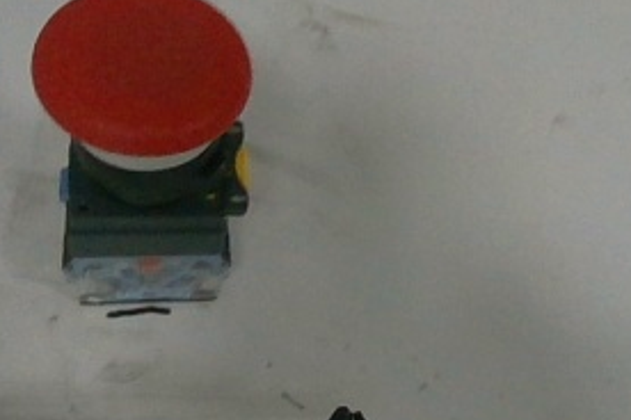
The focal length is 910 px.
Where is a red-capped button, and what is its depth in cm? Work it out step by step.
Location: (142, 71)
Edge pixels: (33, 70), (250, 70)
Span in pixels = 250 − 33 = 217 px
Actual span ≈ 3.7 cm
Depth = focal length × actual span ÷ span in pixels = 910 × 3.7 ÷ 217 = 15.5 cm
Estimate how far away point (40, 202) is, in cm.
22.3
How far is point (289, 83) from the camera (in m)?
0.259
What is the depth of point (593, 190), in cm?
26.6
